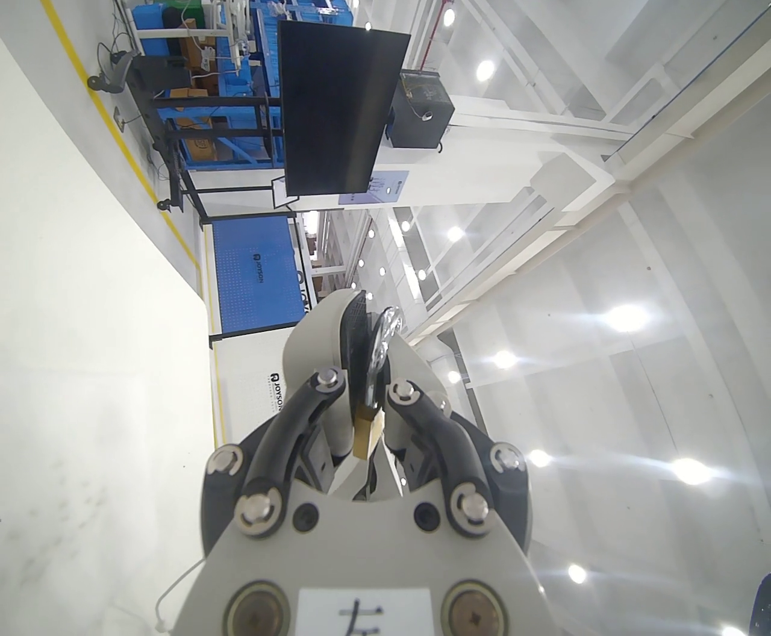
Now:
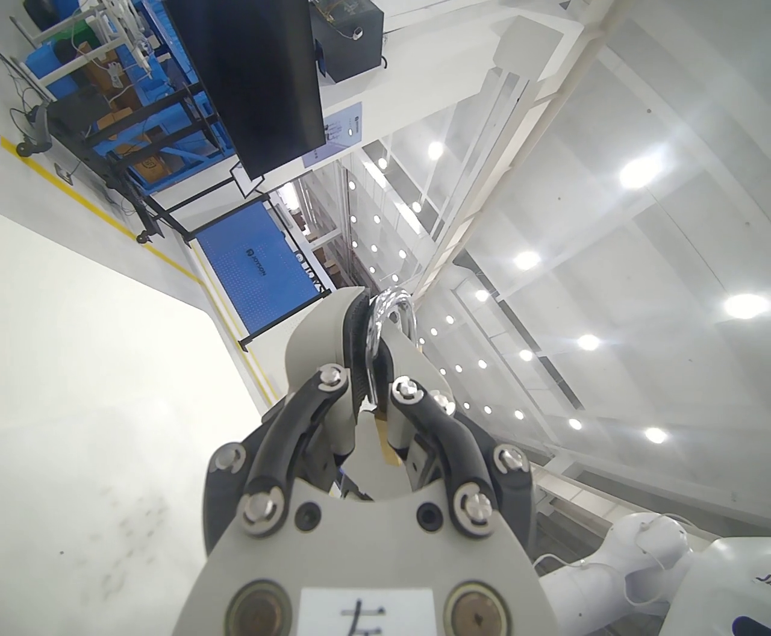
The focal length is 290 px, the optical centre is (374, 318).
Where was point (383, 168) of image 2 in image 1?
[404, 231]
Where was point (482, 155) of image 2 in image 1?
[494, 253]
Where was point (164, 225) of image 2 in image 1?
[187, 201]
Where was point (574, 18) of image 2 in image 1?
[609, 171]
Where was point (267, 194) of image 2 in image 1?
[295, 212]
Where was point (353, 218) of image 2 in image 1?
[361, 262]
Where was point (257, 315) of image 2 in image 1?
[237, 317]
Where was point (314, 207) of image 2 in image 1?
[329, 239]
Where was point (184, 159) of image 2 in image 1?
[234, 154]
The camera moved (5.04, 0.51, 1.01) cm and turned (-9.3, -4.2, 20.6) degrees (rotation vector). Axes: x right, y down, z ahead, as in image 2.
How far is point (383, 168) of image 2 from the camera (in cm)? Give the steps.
In image 1: (404, 231)
Lens distortion: small
Without the rotation = (404, 231) rotated by (9.3, 4.2, -20.6) degrees = (384, 167)
Disparity in x = 384 - 383 = 1 px, too small to triangulate
Depth by eye ≈ 811.5 cm
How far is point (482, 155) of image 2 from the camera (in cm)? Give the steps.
In image 1: (494, 253)
Lens distortion: small
Without the rotation = (494, 253) rotated by (9.3, 4.2, -20.6) degrees = (485, 152)
Disparity in x = 485 - 482 = 3 px, too small to triangulate
Depth by eye ≈ 621.6 cm
